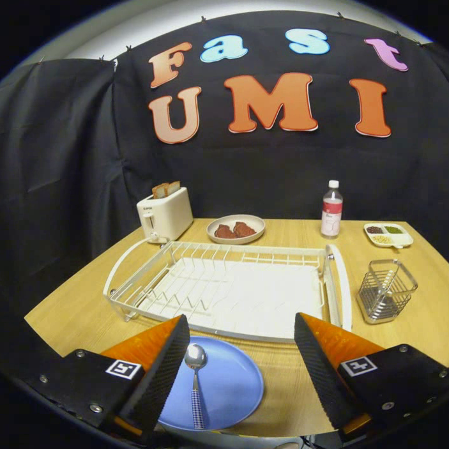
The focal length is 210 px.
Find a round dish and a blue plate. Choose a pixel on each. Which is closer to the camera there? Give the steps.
Round dish: pixel (251, 220), depth: about 72.6 cm
Blue plate: pixel (232, 386), depth: about 19.2 cm
Depths: 19.2 < 72.6
Closer: blue plate
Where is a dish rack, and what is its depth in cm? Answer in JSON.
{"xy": [241, 287], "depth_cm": 40.5}
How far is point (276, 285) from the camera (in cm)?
40.3
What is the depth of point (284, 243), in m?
0.595
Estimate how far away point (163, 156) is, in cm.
84.4
